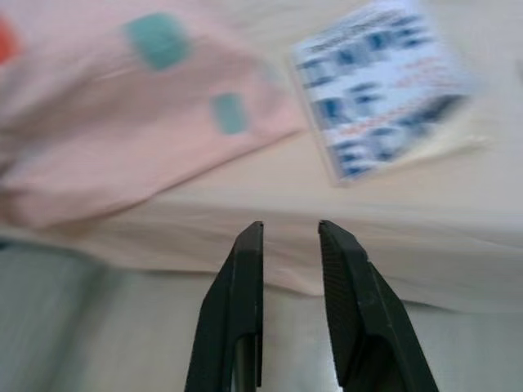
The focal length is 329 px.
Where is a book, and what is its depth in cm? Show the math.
Location: (384, 82)
Edges: (316, 119), (443, 45)
Apparent size = √((443 - 316)² + (119 - 45)²) = 147 px
Actual size ≈ 15.3 cm
Distance = focal length × actual size / apparent size = 329 × 15.3 / 147 = 34.2 cm
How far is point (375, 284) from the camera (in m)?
0.077
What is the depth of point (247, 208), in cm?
35.9
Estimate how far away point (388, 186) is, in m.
0.328
